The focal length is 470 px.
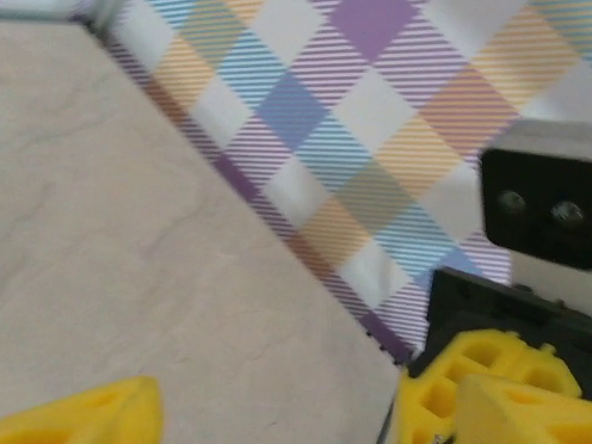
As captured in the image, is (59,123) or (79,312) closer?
(79,312)

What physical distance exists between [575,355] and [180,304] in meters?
0.419

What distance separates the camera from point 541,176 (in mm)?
143

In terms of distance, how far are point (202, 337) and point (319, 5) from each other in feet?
1.494

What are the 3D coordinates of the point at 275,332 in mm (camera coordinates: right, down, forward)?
(-25, 132, 562)

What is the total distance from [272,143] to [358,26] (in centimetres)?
21.2

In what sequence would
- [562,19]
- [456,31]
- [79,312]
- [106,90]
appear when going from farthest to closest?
[106,90] > [456,31] > [562,19] > [79,312]

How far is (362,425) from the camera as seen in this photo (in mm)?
555

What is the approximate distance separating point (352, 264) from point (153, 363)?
0.378 m

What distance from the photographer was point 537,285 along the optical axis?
0.586 ft

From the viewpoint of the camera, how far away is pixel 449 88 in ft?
1.964

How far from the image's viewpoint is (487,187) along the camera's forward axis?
16.3 centimetres

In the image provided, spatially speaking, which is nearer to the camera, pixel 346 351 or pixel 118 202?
pixel 118 202

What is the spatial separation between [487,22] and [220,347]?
1.608 feet

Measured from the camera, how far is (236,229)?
63.9 cm

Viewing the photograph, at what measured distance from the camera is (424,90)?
612 mm

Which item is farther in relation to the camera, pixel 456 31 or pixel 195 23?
pixel 195 23

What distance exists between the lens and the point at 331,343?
61.3 centimetres

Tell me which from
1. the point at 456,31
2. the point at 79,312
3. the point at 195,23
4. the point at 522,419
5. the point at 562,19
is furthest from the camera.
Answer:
the point at 195,23

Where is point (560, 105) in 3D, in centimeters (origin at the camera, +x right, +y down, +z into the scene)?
(31.8, -14.0, 55.4)

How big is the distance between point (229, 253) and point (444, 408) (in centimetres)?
48.0

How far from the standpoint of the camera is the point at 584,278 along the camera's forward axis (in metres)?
0.165

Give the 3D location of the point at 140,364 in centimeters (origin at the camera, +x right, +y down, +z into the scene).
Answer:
(-14.2, 13.1, 42.9)
